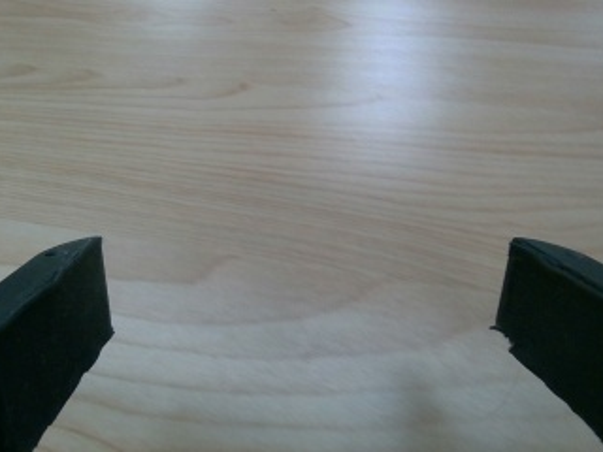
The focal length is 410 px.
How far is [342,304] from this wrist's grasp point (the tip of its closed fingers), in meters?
0.03

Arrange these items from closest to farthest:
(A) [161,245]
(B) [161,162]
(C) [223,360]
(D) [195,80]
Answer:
(C) [223,360] → (A) [161,245] → (B) [161,162] → (D) [195,80]

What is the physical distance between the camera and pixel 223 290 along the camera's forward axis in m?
0.14

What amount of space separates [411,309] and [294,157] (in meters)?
0.08

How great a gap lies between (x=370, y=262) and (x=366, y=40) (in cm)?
13.6

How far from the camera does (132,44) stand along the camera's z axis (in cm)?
22.3

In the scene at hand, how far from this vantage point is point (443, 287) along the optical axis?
141 millimetres

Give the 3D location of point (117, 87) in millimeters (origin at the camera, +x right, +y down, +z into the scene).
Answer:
(-93, -70, 200)

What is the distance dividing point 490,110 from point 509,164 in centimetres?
3.3

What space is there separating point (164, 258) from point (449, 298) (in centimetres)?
9.9

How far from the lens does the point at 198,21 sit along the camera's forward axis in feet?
0.77

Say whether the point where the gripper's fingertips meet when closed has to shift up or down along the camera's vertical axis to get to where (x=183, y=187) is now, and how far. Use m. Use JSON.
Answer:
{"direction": "up", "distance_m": 0.022}

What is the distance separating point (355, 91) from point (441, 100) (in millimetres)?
40

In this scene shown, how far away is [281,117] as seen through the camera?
0.19 meters

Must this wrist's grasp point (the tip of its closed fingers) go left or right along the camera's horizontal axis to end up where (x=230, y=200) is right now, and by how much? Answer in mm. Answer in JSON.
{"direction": "left", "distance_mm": 28}

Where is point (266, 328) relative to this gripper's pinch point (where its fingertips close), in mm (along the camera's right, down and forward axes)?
(-11, 27, 19)

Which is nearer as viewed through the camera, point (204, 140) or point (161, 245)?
point (161, 245)

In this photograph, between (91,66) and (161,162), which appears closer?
(161,162)

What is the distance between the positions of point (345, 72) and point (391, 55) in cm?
2.8

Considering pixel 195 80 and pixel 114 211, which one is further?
pixel 195 80

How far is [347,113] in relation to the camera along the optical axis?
189mm

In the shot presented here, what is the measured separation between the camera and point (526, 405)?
121 millimetres

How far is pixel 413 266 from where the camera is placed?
0.477 feet

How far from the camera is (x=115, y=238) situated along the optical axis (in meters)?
0.15

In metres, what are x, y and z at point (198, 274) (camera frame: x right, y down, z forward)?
(-0.036, 0.017, 0.142)

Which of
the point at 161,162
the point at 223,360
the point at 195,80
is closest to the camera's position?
the point at 223,360

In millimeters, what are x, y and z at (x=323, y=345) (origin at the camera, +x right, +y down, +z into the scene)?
(6, 37, 129)
